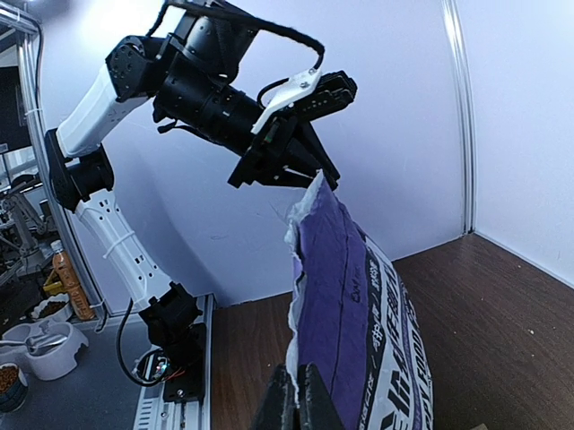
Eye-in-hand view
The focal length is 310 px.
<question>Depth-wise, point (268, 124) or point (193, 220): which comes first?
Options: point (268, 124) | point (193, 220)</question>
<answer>point (268, 124)</answer>
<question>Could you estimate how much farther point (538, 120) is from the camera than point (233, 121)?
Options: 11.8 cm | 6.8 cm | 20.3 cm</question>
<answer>20.3 cm</answer>
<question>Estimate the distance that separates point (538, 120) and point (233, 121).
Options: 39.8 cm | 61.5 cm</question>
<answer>61.5 cm</answer>
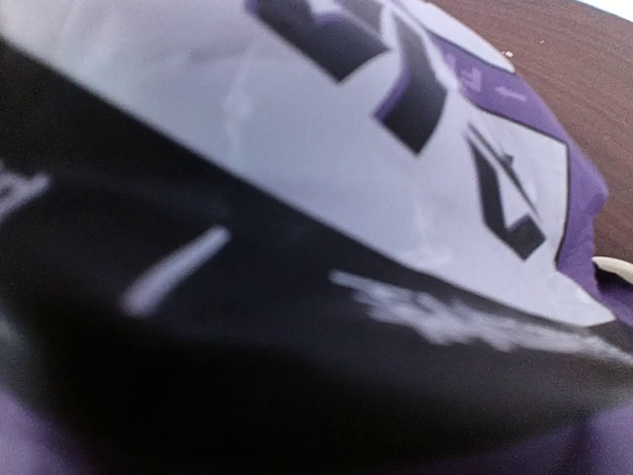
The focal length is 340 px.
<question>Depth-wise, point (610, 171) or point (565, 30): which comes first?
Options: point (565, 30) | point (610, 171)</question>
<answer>point (610, 171)</answer>
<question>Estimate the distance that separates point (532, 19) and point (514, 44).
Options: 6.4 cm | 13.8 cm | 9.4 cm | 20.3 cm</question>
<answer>6.4 cm</answer>
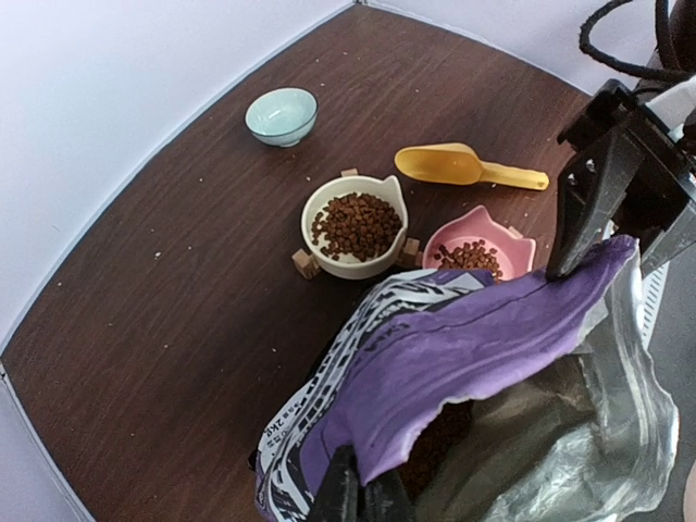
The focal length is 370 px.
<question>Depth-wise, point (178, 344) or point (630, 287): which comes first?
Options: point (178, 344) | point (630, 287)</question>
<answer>point (630, 287)</answer>
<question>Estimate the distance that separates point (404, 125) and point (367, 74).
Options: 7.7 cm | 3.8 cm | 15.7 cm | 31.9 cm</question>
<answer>15.7 cm</answer>
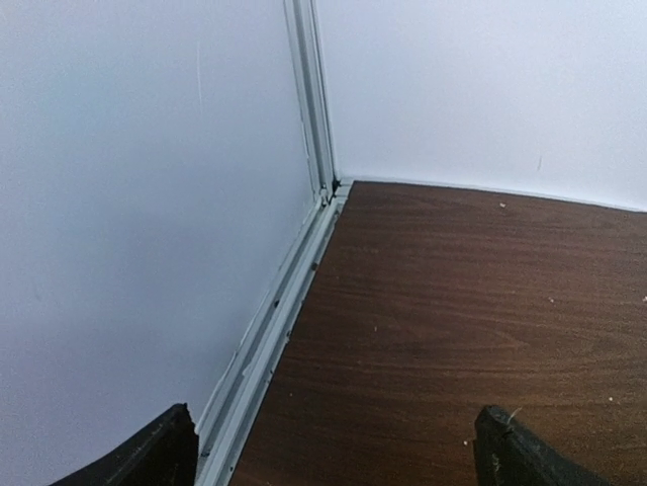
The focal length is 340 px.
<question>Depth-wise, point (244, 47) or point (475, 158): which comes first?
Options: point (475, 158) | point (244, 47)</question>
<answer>point (244, 47)</answer>
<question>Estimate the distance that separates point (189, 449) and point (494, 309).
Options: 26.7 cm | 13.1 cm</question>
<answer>26.7 cm</answer>
